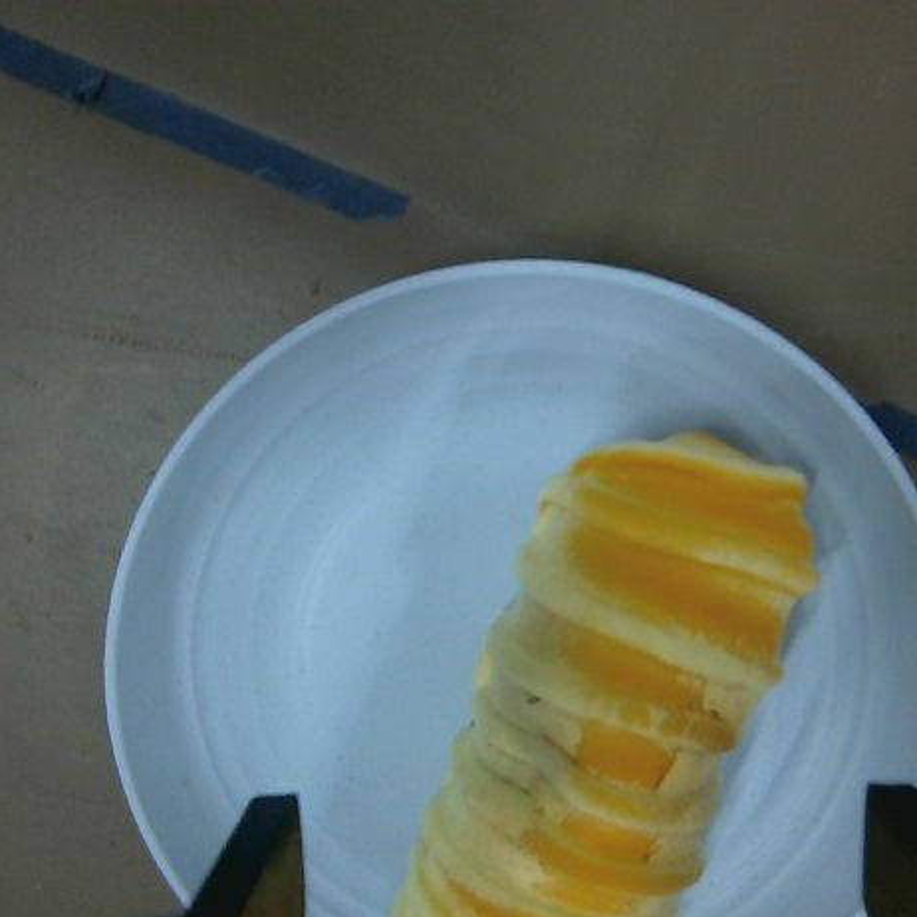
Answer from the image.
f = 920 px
Quick one: fingertip distance to the plate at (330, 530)? Reply in plain English.
The fingertips are 0.101 m from the plate.
Quick one: fingertip distance to the bread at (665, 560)? Reply in plain English.
The fingertips are 0.055 m from the bread.
